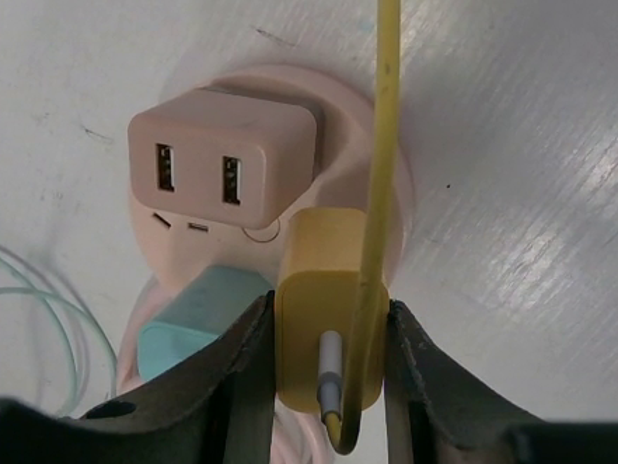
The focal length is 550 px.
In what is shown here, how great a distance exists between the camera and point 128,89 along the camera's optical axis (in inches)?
8.53

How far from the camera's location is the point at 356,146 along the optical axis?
0.601ft

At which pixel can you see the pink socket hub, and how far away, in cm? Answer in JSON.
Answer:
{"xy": [349, 101], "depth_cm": 18.6}

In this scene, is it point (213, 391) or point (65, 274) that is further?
point (65, 274)

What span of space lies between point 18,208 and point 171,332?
130 mm

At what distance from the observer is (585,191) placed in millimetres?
182

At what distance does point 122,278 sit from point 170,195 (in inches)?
4.45

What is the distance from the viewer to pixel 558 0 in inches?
6.50

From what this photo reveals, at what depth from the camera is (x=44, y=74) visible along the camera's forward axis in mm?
225

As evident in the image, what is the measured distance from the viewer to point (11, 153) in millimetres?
243

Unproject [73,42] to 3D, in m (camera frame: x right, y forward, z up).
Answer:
(-0.088, 0.216, 0.071)

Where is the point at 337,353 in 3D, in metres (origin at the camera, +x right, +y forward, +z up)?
(0.005, 0.103, -0.023)

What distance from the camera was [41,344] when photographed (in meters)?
0.280

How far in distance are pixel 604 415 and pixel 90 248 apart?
0.753 ft

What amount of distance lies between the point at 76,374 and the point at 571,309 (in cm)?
23.4

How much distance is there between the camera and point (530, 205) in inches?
7.46

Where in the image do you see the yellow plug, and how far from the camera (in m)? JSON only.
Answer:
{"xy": [325, 278], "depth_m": 0.127}

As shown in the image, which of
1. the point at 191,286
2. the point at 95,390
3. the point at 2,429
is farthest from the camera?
the point at 95,390

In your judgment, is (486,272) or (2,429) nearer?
(2,429)
